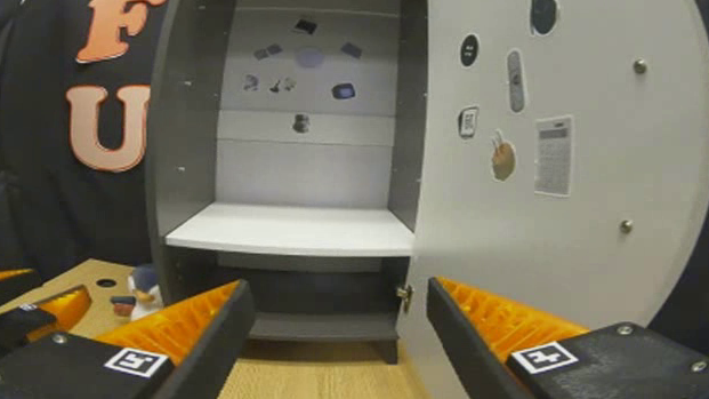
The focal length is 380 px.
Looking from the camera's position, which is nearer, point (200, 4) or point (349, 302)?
point (200, 4)

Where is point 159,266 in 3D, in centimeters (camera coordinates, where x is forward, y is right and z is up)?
(40.6, -24.1, -10.5)

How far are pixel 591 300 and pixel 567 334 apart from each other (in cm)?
7.0

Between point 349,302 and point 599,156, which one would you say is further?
point 349,302

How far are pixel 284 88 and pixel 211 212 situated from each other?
0.265 meters

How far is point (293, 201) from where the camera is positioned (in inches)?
24.82

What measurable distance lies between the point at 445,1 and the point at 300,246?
13.67 inches

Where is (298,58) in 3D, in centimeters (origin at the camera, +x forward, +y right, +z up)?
(57.6, -9.6, 27.1)

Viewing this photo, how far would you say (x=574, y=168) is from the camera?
0.531 feet

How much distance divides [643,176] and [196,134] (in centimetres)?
52.0

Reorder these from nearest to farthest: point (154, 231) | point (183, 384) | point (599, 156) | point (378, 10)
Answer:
point (183, 384)
point (599, 156)
point (154, 231)
point (378, 10)

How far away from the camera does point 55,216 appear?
696 millimetres

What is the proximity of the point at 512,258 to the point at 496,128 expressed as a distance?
0.104 meters

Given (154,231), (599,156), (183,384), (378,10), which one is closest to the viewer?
(183,384)

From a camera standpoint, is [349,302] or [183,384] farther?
[349,302]

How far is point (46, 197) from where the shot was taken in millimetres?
676

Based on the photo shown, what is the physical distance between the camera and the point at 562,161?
0.172 meters

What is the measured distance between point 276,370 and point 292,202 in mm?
326

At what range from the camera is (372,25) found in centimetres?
57.6

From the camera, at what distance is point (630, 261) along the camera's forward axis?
12.1 centimetres

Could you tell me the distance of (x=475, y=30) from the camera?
26.3 centimetres

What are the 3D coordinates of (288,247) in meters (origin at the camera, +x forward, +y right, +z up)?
(0.414, -0.075, -0.064)

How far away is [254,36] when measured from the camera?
557 mm
